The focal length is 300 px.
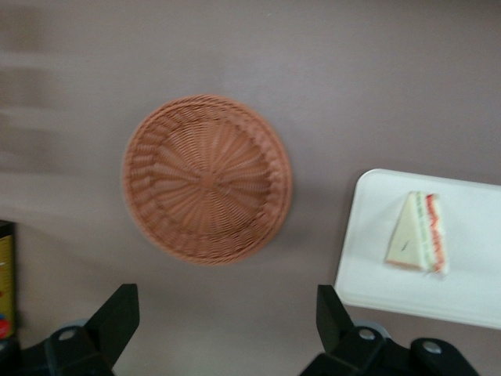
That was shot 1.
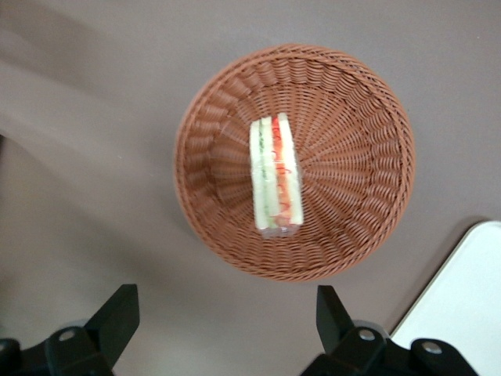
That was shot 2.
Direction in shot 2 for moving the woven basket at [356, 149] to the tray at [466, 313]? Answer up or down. down
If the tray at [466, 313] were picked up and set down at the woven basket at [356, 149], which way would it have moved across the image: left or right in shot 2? left
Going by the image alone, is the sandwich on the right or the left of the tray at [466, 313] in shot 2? left
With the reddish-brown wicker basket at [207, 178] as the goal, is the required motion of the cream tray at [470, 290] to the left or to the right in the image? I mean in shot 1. left
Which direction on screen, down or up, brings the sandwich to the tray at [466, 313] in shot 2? down
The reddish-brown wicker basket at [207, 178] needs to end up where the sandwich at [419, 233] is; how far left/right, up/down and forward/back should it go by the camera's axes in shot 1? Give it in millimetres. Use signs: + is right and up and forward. 353, -92, -62
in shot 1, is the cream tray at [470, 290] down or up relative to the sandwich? down
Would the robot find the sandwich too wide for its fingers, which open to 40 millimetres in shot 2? Yes.
